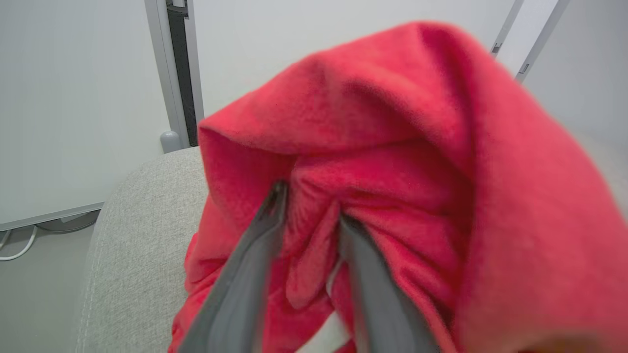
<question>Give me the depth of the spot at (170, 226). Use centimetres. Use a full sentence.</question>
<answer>The spot at (170, 226) has a depth from the camera of 21.9cm.</answer>
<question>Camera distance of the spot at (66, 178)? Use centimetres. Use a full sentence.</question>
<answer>Seen from the camera, the spot at (66, 178) lies at a depth of 48.6cm.</answer>
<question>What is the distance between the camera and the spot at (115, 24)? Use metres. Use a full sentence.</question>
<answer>The estimated depth of the spot at (115, 24) from the camera is 0.389m.</answer>
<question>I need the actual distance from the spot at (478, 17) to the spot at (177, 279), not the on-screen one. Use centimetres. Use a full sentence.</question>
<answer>The spot at (478, 17) and the spot at (177, 279) are 113.2cm apart.</answer>
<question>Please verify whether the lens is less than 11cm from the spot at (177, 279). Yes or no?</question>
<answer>No.</answer>
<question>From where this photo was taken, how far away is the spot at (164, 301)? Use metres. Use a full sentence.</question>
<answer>The range from the camera to the spot at (164, 301) is 0.169m.</answer>
